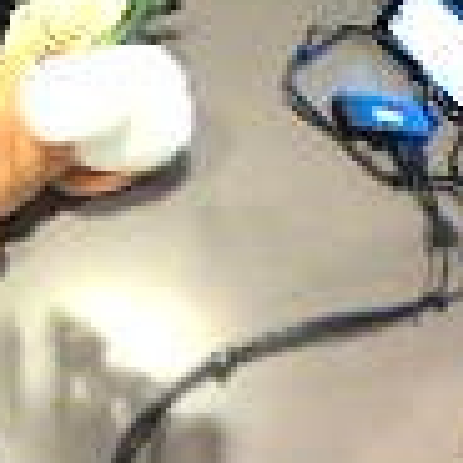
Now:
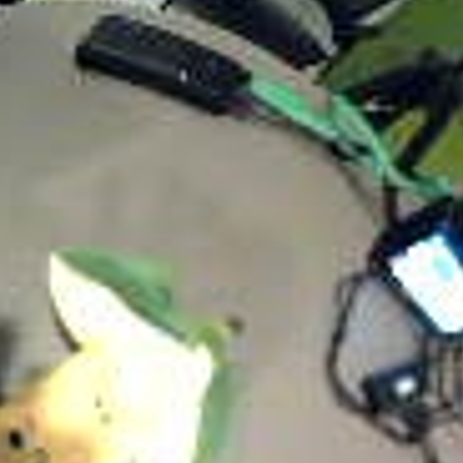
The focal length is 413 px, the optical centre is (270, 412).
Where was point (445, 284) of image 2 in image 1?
[445, 41]
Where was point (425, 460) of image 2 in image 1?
[423, 211]
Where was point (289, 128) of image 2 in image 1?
out of view
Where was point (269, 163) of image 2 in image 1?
out of view
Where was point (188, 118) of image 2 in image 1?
out of view
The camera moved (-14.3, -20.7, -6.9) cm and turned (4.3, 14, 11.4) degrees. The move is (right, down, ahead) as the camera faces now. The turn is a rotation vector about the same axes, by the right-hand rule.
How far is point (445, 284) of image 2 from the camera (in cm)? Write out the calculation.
In image 1: (445, 41)
Lens distortion: too large to triangulate
Depth ≈ 35.1 cm
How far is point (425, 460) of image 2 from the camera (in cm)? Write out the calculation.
In image 1: (423, 211)
Lens distortion: too large to triangulate
Depth ≈ 38.9 cm
